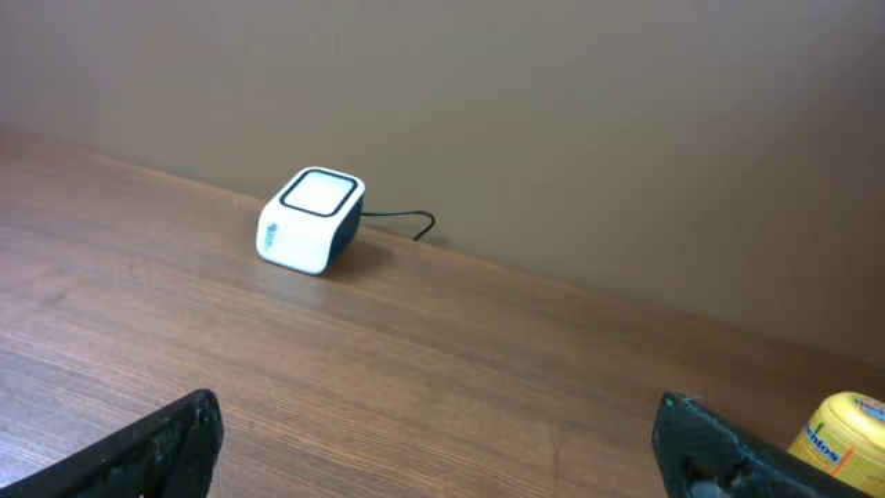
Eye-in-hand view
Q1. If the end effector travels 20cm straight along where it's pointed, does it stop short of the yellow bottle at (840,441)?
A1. no

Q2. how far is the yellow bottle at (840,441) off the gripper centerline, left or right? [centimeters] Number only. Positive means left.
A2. -27.6

